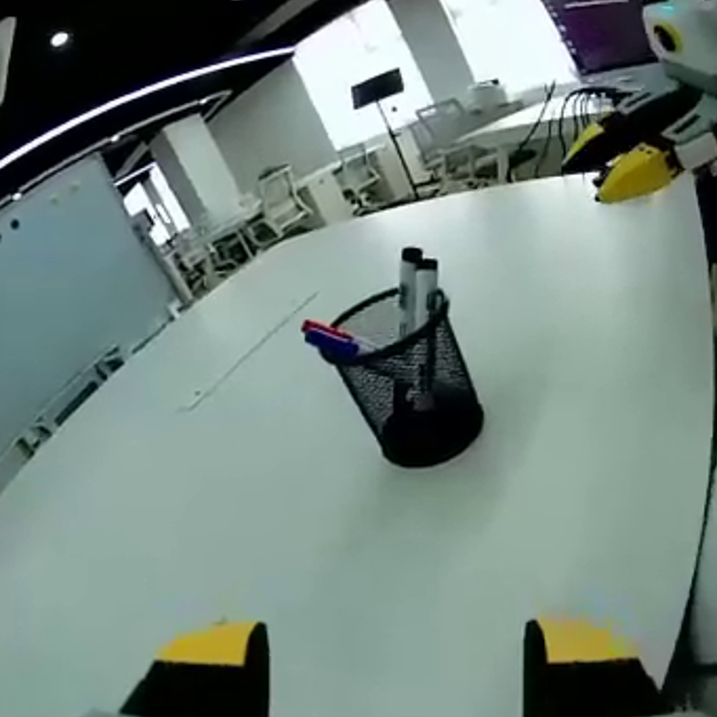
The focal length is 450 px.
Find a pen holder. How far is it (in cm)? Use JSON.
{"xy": [411, 387], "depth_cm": 27.1}
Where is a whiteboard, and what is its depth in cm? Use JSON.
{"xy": [51, 287], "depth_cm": 97.6}
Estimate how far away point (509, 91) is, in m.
3.61
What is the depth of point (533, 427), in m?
0.29
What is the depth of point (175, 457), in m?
0.47
